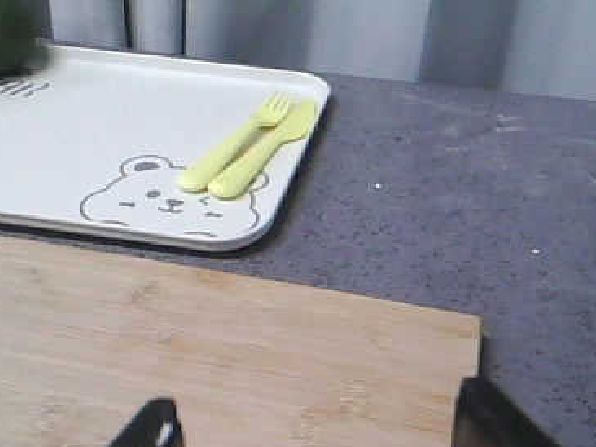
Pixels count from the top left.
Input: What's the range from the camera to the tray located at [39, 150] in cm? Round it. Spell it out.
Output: Fifty-seven centimetres
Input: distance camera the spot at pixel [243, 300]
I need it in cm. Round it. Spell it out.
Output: Forty-one centimetres
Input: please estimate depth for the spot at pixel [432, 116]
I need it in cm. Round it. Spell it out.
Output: Sixty-five centimetres
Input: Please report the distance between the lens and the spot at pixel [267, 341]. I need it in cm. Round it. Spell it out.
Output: Thirty-nine centimetres
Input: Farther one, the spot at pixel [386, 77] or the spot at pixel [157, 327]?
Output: The spot at pixel [386, 77]
